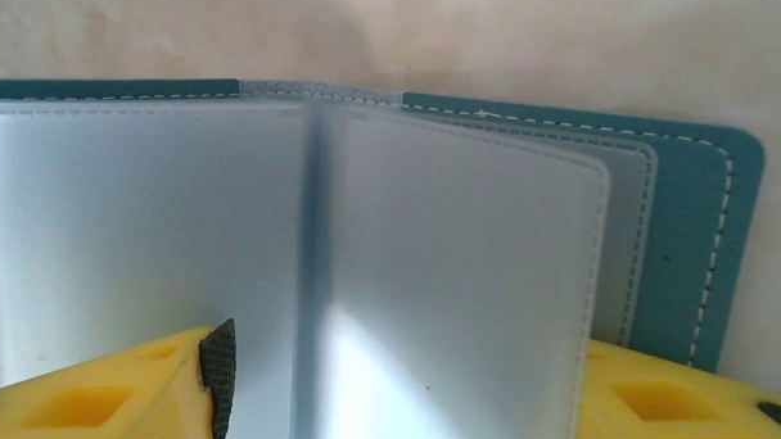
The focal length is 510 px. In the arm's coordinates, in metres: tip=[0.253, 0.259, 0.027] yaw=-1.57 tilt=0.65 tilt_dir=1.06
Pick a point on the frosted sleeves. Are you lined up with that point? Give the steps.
Frosted sleeves: pixel (460, 271)
Where the gripper would land if it went straight down: (373, 351)
Gap right in the picture ≈ 0.020 m
Gap up in the picture ≈ 0.022 m
Picture right, in the arm's axes = (cos(yaw), sin(yaw)) = (cos(-1.57), sin(-1.57)) = (0.001, -1.000)
Picture up, in the arm's axes = (-sin(yaw), cos(yaw)) = (1.000, 0.001)
Move = gap right × picture right + gap up × picture up = 0.020 × (0.001, -1.000) + 0.022 × (1.000, 0.001) = (0.022, -0.020) m
Goal = tip + move = (0.253, 0.259) + (0.022, -0.020) = (0.275, 0.239) m
Distance to move = √(0.022² + (-0.020)²) = 0.030 m
Lined up (within 0.02 m)? 0.030 ≥ 0.02, so no
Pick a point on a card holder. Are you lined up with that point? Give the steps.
Card holder: pixel (710, 232)
Where the gripper would land if it went straight down: (373, 351)
Gap right in the picture ≈ 0.051 m
Gap up in the picture ≈ 0.027 m
Picture right, in the arm's axes = (cos(yaw), sin(yaw)) = (cos(-1.57), sin(-1.57)) = (0.001, -1.000)
Picture up, in the arm's axes = (-sin(yaw), cos(yaw)) = (1.000, 0.001)
Move = gap right × picture right + gap up × picture up = 0.051 × (0.001, -1.000) + 0.027 × (1.000, 0.001) = (0.027, -0.051) m
Goal = tip + move = (0.253, 0.259) + (0.027, -0.051) = (0.280, 0.208) m
Distance to move = √(0.027² + (-0.051)²) = 0.058 m
Lined up (within 0.02 m)? 0.058 ≥ 0.02, so no
